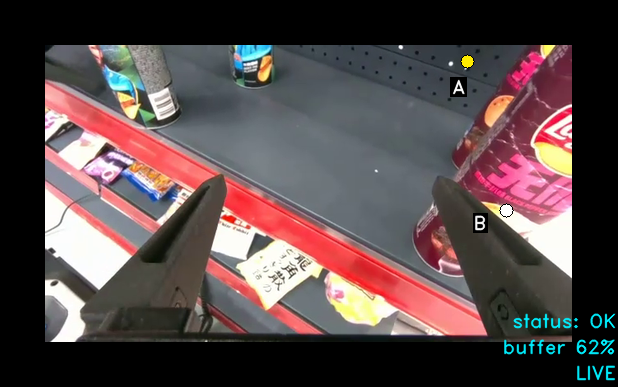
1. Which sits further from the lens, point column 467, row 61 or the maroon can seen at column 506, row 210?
point column 467, row 61
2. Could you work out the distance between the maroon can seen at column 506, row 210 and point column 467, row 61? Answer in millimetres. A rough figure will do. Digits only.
298
